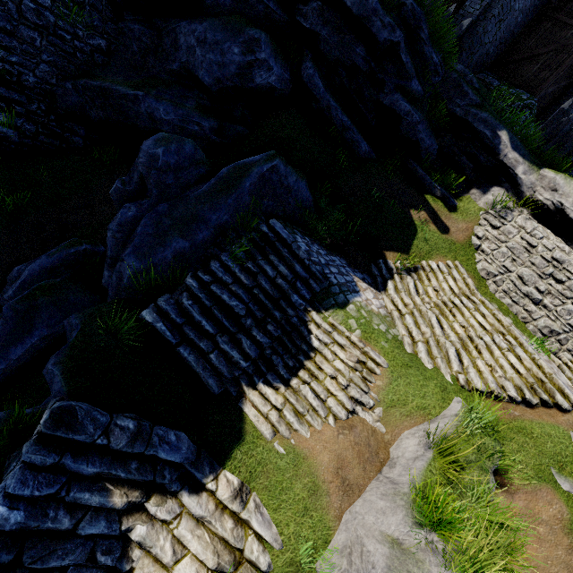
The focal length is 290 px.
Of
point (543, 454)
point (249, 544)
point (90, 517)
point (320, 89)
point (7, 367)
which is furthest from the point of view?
point (320, 89)

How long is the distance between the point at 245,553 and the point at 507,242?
1211 centimetres

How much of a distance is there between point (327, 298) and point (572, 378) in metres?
8.23

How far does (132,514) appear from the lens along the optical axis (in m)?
4.19

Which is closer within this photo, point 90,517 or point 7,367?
point 90,517

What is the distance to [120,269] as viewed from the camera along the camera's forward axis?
6133 millimetres

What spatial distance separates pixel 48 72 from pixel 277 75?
22.2 ft

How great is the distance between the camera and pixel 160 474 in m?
4.40

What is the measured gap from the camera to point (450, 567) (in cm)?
379

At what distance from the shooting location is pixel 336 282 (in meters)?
7.69

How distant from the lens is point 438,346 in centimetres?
754

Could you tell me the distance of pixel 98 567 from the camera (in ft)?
12.8

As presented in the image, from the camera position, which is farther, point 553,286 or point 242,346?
point 553,286

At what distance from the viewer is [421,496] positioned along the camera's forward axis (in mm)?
4410

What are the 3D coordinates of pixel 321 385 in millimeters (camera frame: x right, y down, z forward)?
(755, 2112, 6117)

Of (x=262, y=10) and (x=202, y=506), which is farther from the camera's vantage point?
(x=262, y=10)

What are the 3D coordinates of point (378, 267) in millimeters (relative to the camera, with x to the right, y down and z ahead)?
(3193, -670, 9969)

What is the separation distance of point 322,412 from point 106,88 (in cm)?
1065

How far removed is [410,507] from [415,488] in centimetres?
40

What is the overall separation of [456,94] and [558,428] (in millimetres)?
10972

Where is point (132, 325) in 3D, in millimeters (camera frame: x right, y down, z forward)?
(-2910, 734, 5398)

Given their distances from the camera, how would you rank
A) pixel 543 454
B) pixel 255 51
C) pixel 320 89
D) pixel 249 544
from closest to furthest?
pixel 249 544 < pixel 543 454 < pixel 255 51 < pixel 320 89

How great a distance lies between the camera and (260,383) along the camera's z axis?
586cm
